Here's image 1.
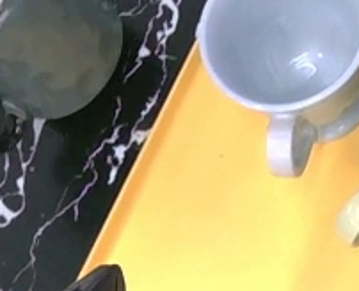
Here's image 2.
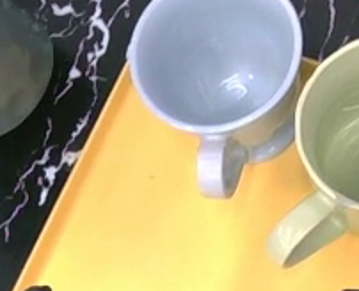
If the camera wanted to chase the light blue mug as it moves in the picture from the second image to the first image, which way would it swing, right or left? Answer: right
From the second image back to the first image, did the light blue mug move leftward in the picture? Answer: no
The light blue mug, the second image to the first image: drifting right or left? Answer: right
